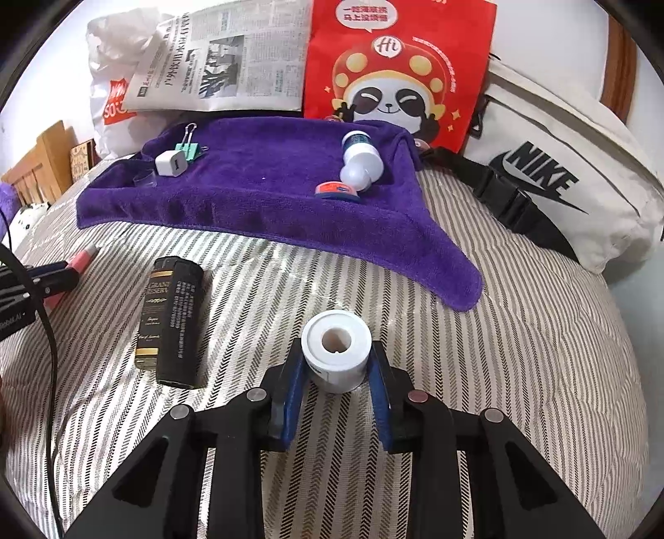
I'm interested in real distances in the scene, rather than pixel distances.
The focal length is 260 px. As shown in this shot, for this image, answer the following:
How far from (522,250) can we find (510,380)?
0.154 metres

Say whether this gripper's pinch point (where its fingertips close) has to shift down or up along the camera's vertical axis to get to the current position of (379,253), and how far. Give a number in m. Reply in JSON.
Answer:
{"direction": "up", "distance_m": 0.056}

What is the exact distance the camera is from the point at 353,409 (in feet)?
0.359

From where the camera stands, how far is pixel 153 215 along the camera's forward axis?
0.169m

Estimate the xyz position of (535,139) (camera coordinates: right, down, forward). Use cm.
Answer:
(23.4, -17.0, 19.8)

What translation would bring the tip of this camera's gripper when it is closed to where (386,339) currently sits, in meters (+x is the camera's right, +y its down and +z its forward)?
(0.026, -0.006, 0.007)

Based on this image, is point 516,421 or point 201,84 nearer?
point 516,421

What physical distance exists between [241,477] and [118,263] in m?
0.197

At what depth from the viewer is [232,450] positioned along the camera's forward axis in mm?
52

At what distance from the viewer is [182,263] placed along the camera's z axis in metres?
0.141

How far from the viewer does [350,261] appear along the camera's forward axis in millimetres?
169

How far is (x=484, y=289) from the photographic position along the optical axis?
169 millimetres

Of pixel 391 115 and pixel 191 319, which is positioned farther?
pixel 391 115

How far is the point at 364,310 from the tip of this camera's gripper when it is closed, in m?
0.031

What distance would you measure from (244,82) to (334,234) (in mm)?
293

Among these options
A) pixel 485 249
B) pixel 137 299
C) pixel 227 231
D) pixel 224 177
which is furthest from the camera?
pixel 224 177

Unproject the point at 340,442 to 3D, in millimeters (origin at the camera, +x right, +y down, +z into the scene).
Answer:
(1, 71, 99)

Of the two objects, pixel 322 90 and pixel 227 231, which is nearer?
pixel 227 231

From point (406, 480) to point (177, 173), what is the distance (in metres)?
0.332

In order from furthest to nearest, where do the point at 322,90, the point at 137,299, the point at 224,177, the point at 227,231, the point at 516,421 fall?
the point at 322,90, the point at 224,177, the point at 227,231, the point at 137,299, the point at 516,421

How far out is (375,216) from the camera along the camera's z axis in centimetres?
14.8

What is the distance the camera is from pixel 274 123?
0.283 meters

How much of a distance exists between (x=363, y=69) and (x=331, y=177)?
16.5cm

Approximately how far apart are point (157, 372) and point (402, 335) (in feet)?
0.431

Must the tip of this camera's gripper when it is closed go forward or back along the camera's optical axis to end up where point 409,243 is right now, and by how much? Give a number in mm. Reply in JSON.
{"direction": "forward", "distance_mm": 22}

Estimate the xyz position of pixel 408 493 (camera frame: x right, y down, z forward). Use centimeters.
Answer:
(3.2, 9.4, 8.3)

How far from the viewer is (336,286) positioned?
0.509 ft
